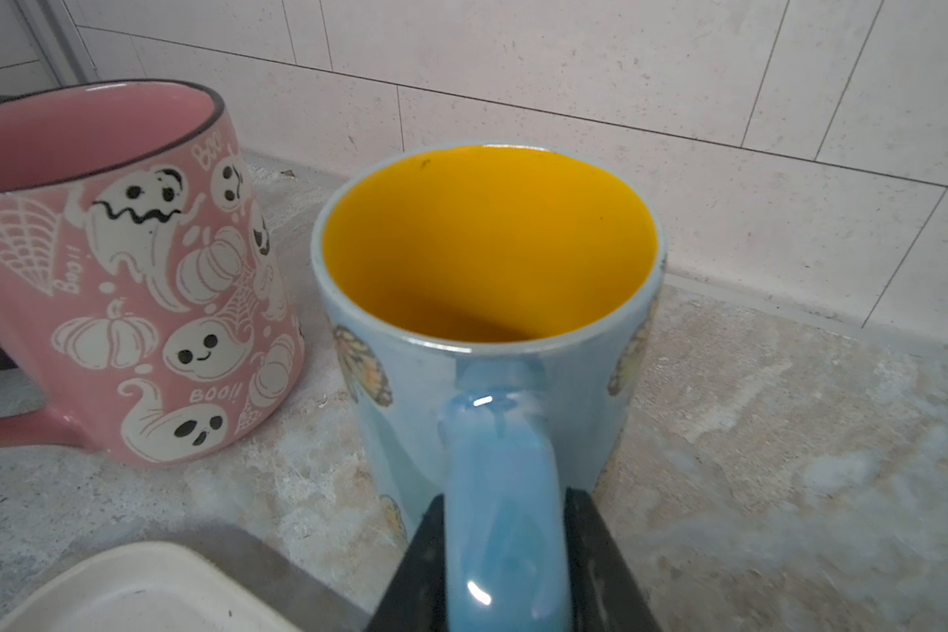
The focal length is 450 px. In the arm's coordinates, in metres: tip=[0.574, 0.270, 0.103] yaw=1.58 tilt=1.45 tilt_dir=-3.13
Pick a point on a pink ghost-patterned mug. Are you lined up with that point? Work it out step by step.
Pink ghost-patterned mug: at (75, 209)
Going straight down, the gripper lands at: (503, 520)
Offset right in the image: about -0.111 m
Offset up in the image: about 0.056 m
Image right, in the arm's axes = (cos(yaw), sin(yaw)) = (cos(1.58), sin(1.58)) = (-0.009, 1.000)
Image up, in the arm's axes = (-sin(yaw), cos(yaw)) = (-1.000, -0.009)
Move = offset right * image right + offset up * image up = -0.111 * (-0.009, 1.000) + 0.056 * (-1.000, -0.009) = (-0.055, -0.112) m
Goal = tip + move = (0.574, 0.270) + (-0.055, -0.112) = (0.519, 0.158) m
Length of the move = sqrt((-0.055)^2 + (-0.112)^2) = 0.125 m
Lined up (within 0.02 m)? 0.125 >= 0.02, so no
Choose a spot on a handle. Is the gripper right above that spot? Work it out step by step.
Handle: at (503, 496)
Going straight down, the gripper lands at: (503, 520)
Offset right in the image: about 0.000 m
Offset up in the image: about -0.012 m (as if seen from straight overhead; perspective puts the point's pixel above the landing spot)
Image right, in the arm's axes = (cos(yaw), sin(yaw)) = (cos(1.58), sin(1.58)) = (-0.009, 1.000)
Image up, in the arm's axes = (-sin(yaw), cos(yaw)) = (-1.000, -0.009)
Move = offset right * image right + offset up * image up = 0.000 * (-0.009, 1.000) + (-0.012) * (-1.000, -0.009) = (0.012, 0.000) m
Goal = tip + move = (0.574, 0.270) + (0.012, 0.000) = (0.586, 0.270) m
Length of the move = sqrt(0.012^2 + 0.000^2) = 0.012 m
Lined up (within 0.02 m)? 0.012 < 0.02, so yes
